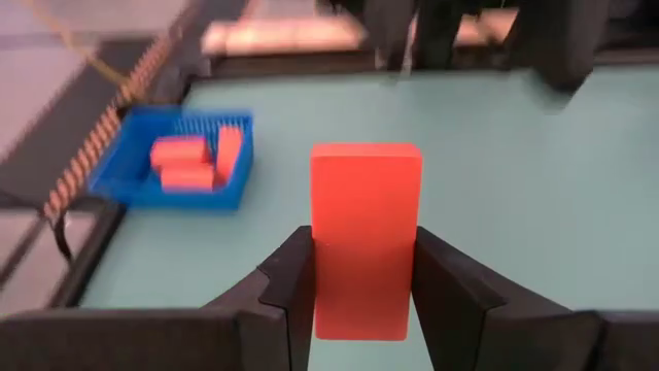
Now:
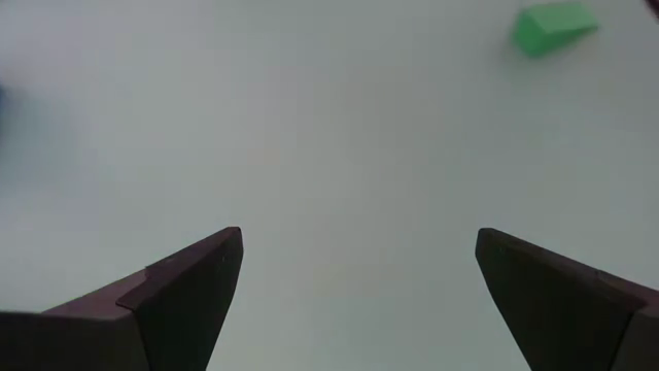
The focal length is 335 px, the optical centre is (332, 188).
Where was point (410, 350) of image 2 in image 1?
out of view
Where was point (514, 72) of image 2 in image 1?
out of view
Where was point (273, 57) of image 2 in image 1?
[508, 197]
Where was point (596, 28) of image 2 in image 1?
out of view
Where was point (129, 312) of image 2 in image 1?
on the gripper
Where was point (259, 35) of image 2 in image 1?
[494, 174]
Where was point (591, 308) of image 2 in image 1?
on the gripper
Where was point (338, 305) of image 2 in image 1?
out of view
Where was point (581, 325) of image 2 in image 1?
on the gripper
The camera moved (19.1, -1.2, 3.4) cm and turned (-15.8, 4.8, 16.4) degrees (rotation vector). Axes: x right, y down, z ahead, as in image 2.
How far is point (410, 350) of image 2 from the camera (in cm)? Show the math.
Match in image 1: out of view, so can't triangulate
Depth: about 22.0 cm
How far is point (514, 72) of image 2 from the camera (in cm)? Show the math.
Match in image 1: out of view, so can't triangulate
Depth: about 26.9 cm
